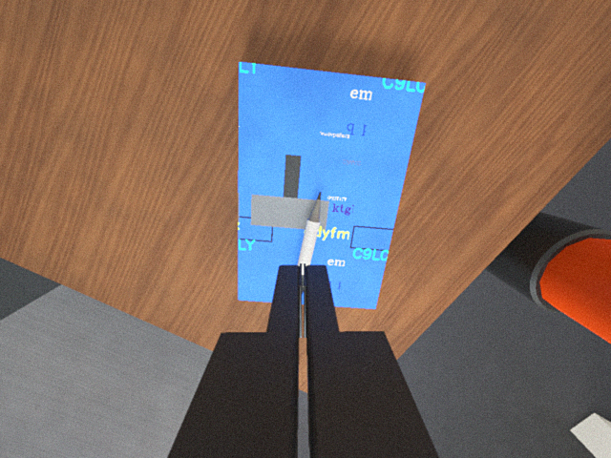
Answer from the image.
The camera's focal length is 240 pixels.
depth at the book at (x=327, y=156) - 0.18 metres.
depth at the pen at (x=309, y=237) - 0.19 metres.
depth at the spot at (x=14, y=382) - 0.38 metres.
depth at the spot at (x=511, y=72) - 0.19 metres.
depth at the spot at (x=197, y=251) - 0.23 metres.
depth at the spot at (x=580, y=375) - 1.18 metres.
